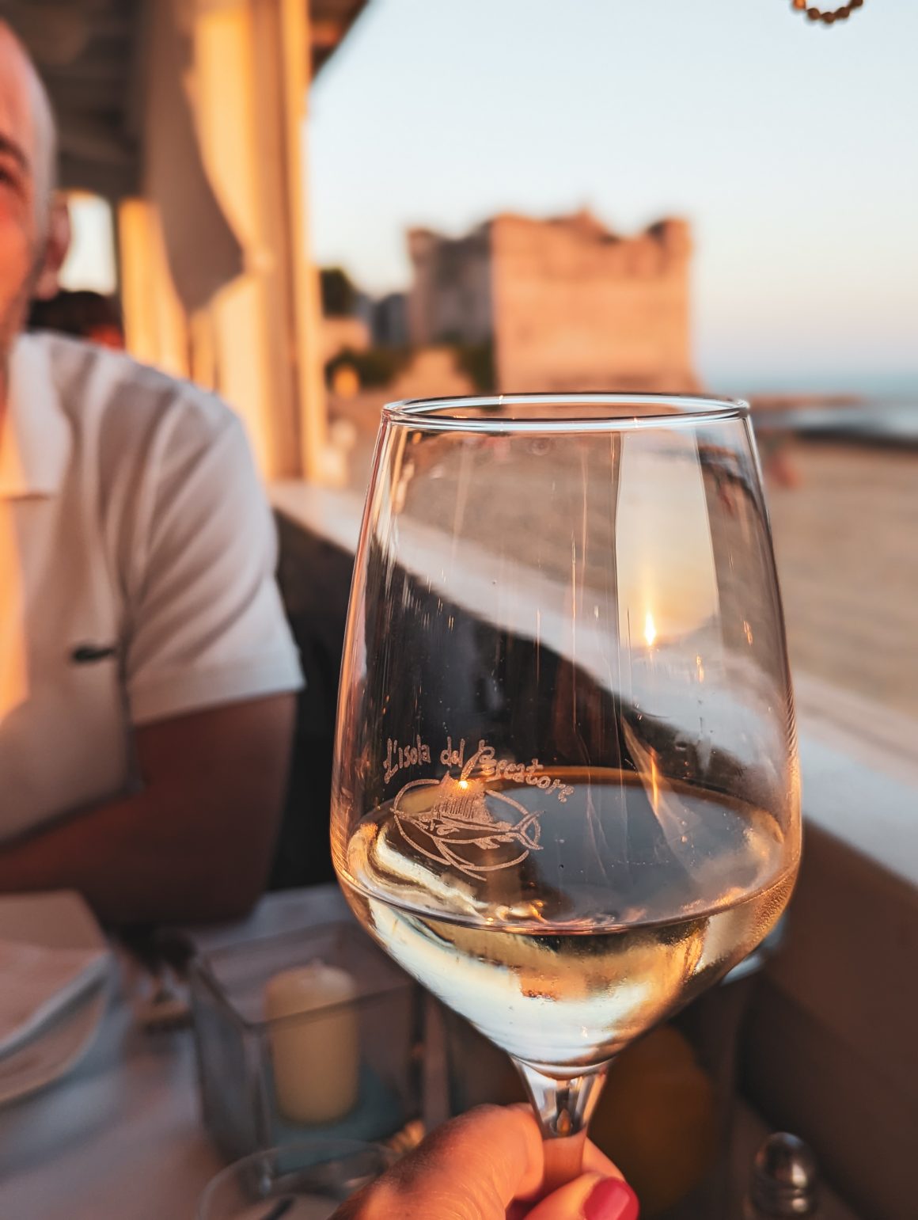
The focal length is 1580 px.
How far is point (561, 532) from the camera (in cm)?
28.7
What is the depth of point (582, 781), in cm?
28.6
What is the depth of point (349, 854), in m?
0.303
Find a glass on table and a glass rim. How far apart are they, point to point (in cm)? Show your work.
Glass on table: at (563, 719), depth ≈ 28.7 cm
Glass rim: at (562, 423), depth ≈ 28.1 cm
Offset across the image ≈ 5.3 cm
Depth offset = 28.7 − 28.1 = 0.6 cm
Total distance = √(offset across the image² + depth offset²) = √(5.3² + 0.6²) = 5.3 cm
